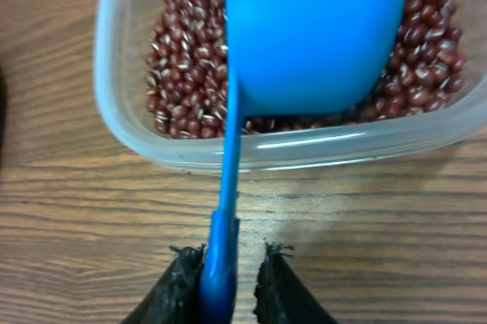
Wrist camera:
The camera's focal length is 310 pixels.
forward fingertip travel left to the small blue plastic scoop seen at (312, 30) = 2.1 centimeters.
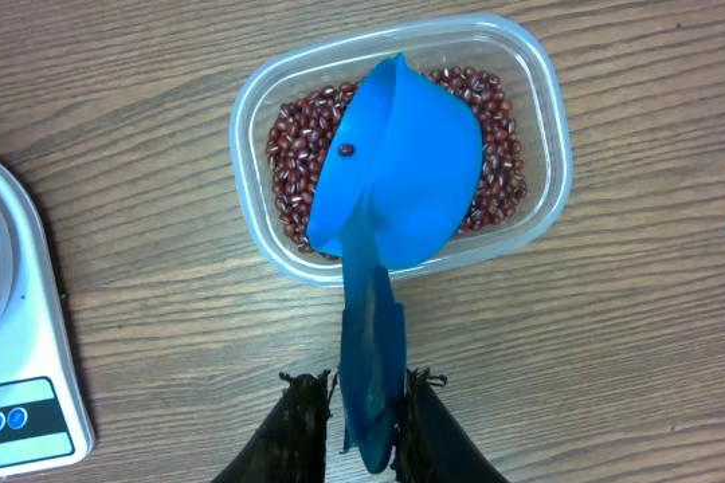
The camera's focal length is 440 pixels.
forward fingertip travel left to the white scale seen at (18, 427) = 12.4 centimeters.
